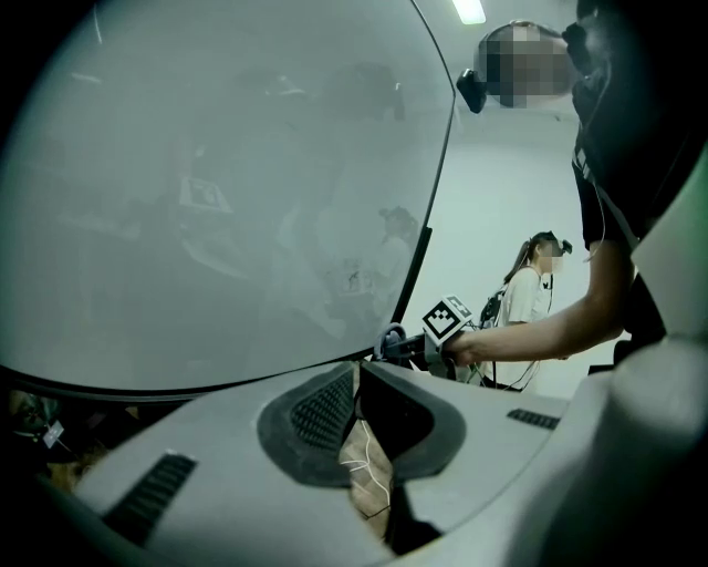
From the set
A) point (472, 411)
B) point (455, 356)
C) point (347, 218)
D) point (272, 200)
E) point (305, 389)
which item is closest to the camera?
point (472, 411)

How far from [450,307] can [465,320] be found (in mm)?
34

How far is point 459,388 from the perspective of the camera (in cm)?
6.3

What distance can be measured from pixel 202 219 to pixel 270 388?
0.12 m

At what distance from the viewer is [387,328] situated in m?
0.39

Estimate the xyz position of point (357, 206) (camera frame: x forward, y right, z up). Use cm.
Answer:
(20.2, 0.4, 9.6)

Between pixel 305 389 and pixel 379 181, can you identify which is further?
pixel 379 181

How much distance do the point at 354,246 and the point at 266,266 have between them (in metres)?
0.12

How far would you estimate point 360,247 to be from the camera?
9.17 inches

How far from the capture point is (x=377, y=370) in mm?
94

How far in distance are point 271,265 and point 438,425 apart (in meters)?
0.17

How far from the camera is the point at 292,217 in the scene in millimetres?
148

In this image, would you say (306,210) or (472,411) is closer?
(472,411)

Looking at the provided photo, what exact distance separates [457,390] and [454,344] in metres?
0.26

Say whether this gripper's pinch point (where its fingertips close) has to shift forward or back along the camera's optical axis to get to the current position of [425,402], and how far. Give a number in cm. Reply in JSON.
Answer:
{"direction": "back", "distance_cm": 5.3}

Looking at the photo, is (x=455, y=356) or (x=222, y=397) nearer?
(x=222, y=397)

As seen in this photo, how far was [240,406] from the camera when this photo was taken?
4.8 centimetres

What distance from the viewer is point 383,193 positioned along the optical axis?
22.2 centimetres

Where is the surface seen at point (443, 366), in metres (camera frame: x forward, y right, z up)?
(0.279, 0.170, -0.162)

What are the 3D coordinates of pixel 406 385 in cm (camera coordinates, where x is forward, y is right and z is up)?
(7.3, 2.6, -5.1)

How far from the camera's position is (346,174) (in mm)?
171

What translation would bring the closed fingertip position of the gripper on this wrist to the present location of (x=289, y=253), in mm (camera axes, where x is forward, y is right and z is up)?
(50, -74, 82)

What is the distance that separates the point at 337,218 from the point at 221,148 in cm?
13.2

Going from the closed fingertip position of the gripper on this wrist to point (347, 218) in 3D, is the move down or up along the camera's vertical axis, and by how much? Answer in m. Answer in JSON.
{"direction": "up", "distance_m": 0.131}

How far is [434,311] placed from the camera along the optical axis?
0.29 meters

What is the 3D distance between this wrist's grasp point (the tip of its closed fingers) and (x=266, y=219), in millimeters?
139

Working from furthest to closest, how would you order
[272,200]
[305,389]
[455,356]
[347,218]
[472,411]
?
[455,356] > [347,218] > [272,200] > [305,389] > [472,411]
